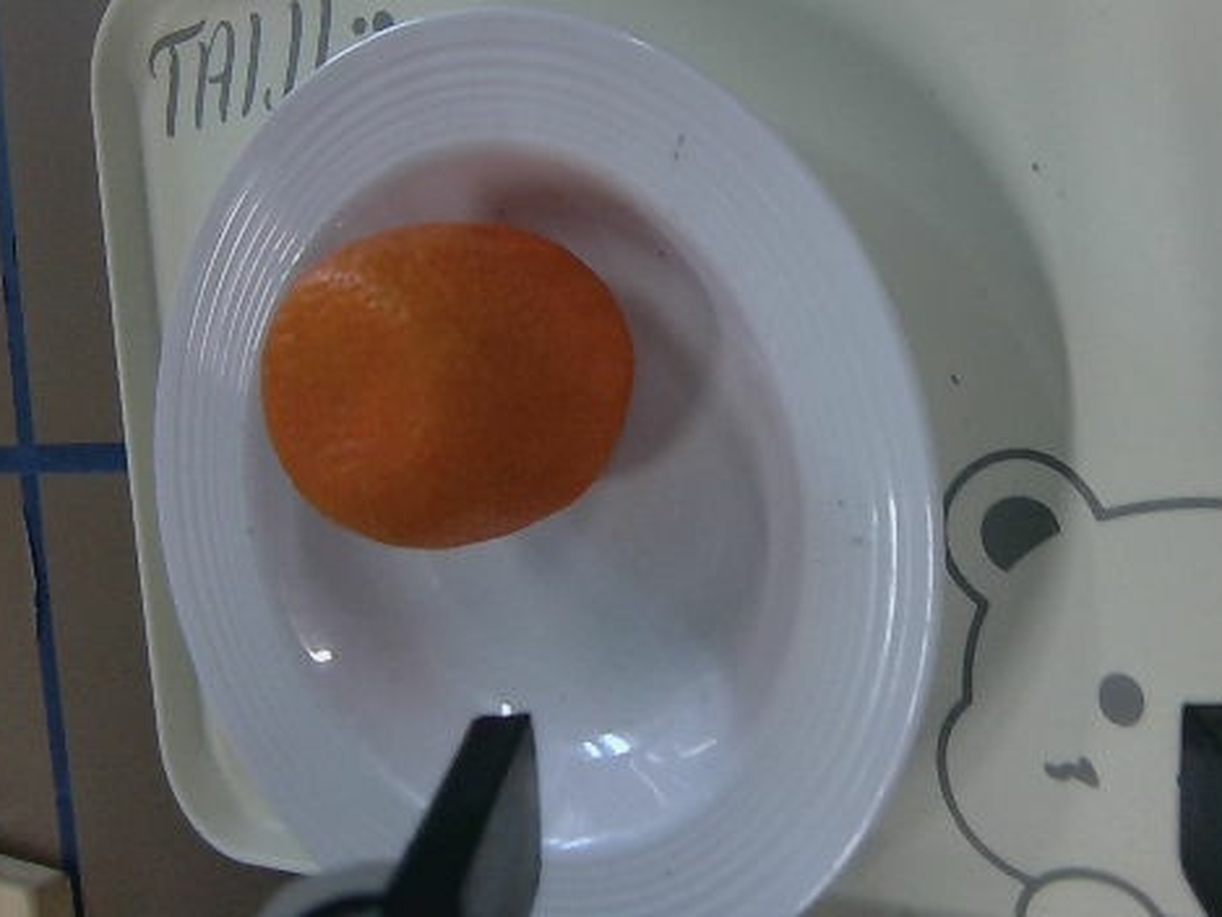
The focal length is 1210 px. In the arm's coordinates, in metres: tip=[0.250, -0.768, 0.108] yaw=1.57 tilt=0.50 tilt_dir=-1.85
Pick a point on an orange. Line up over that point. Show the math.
Orange: at (449, 363)
Spot straight below the gripper: (1051, 599)
Offset right in the picture ≈ -0.102 m
Offset up in the picture ≈ 0.051 m
Picture right, in the arm's axes = (cos(yaw), sin(yaw)) = (cos(1.57), sin(1.57)) = (0.001, 1.000)
Picture up, in the arm's axes = (-sin(yaw), cos(yaw)) = (-1.000, 0.001)
Move = offset right × picture right + offset up × picture up = -0.102 × (0.001, 1.000) + 0.051 × (-1.000, 0.001) = (-0.051, -0.102) m
New position = tip + move = (0.250, -0.768) + (-0.051, -0.102) = (0.199, -0.870) m
Distance to move = √((-0.051)² + (-0.102)²) = 0.114 m
Lined up to begin with (within 0.02 m)? 0.114 ≥ 0.02, so no
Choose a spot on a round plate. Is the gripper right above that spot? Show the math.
Round plate: at (710, 636)
Spot straight below the gripper: (1051, 599)
Offset right in the picture ≈ -0.083 m
Offset up in the picture ≈ -0.016 m
Picture right, in the arm's axes = (cos(yaw), sin(yaw)) = (cos(1.57), sin(1.57)) = (0.001, 1.000)
Picture up, in the arm's axes = (-sin(yaw), cos(yaw)) = (-1.000, 0.001)
Move = offset right × picture right + offset up × picture up = -0.083 × (0.001, 1.000) + (-0.016) × (-1.000, 0.001) = (0.016, -0.083) m
New position = tip + move = (0.250, -0.768) + (0.016, -0.083) = (0.266, -0.851) m
Distance to move = √(0.016² + (-0.083)²) = 0.085 m
Lined up (within 0.02 m)? 0.085 ≥ 0.02, so no
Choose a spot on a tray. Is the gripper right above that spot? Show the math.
Tray: at (1160, 11)
Spot straight below the gripper: (1051, 599)
Offset right in the picture ≈ 0.026 m
Offset up in the picture ≈ 0.116 m
Picture right, in the arm's axes = (cos(yaw), sin(yaw)) = (cos(1.57), sin(1.57)) = (0.001, 1.000)
Picture up, in the arm's axes = (-sin(yaw), cos(yaw)) = (-1.000, 0.001)
Move = offset right × picture right + offset up × picture up = 0.026 × (0.001, 1.000) + 0.116 × (-1.000, 0.001) = (-0.116, 0.026) m
New position = tip + move = (0.250, -0.768) + (-0.116, 0.026) = (0.134, -0.742) m
Distance to move = √((-0.116)² + 0.026²) = 0.119 m
Lined up (within 0.02 m)? 0.119 ≥ 0.02, so no
